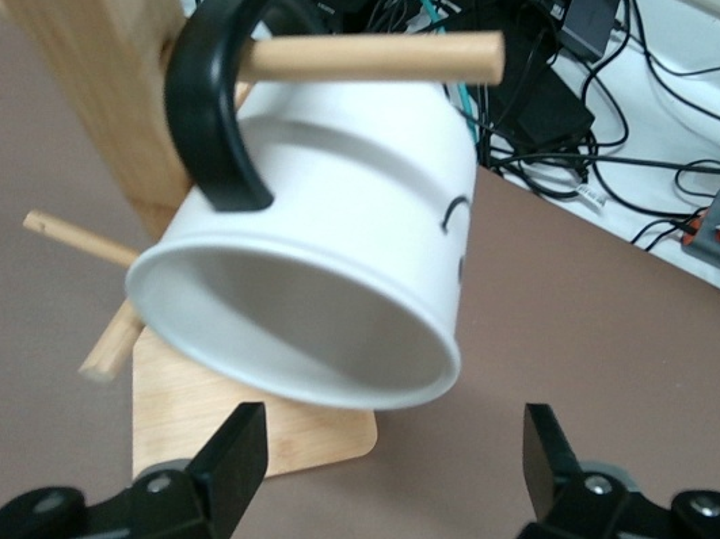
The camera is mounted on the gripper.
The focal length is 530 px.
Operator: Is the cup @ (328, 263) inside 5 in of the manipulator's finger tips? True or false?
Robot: true
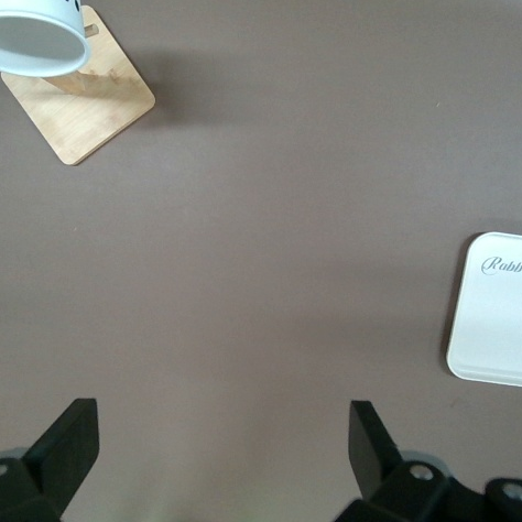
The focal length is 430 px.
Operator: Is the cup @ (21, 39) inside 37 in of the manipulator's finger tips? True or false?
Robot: true
